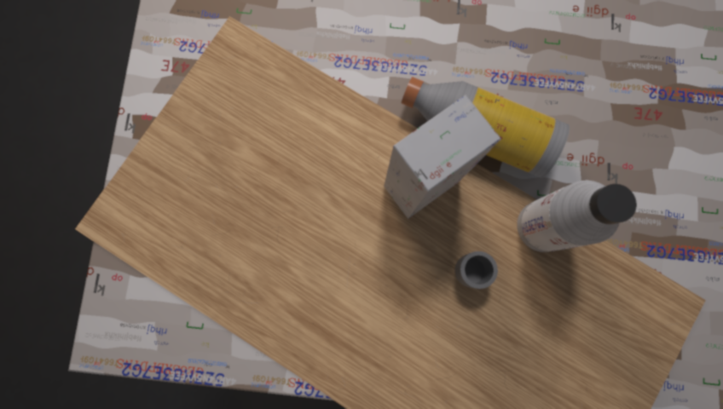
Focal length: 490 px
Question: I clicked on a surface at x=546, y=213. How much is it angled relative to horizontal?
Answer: ~90 deg

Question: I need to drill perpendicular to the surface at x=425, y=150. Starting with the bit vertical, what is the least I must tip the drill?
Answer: ~0 deg

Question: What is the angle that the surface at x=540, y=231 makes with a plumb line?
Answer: ~0 deg

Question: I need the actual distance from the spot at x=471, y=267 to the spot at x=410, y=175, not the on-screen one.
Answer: ~7 inches

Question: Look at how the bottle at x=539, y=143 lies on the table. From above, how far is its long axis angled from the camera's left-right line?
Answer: ~24 deg

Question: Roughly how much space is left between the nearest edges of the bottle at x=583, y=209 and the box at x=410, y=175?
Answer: ~3 inches

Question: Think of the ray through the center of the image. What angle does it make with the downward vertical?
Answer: ~9 deg

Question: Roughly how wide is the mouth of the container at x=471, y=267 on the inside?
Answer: ~1 inch

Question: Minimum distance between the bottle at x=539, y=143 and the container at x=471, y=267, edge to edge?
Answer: ~4 inches

